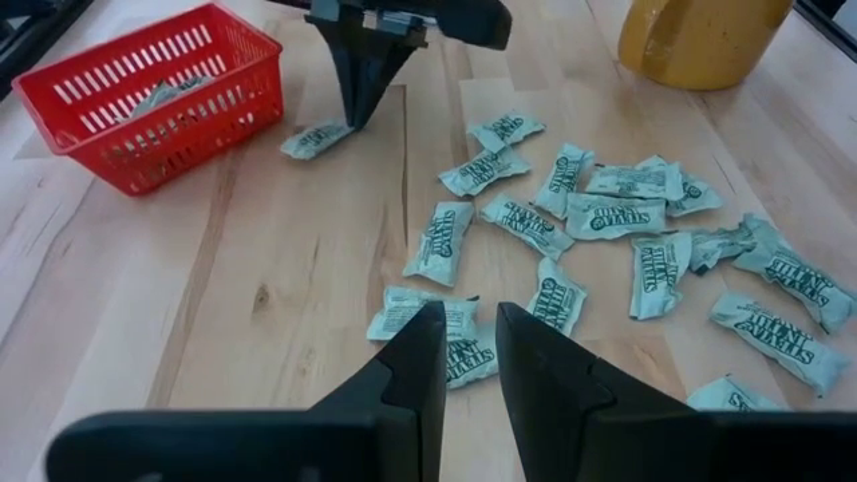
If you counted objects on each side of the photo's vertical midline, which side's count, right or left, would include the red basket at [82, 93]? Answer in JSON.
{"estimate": "left"}
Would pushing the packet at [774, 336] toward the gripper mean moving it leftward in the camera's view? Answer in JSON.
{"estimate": "yes"}
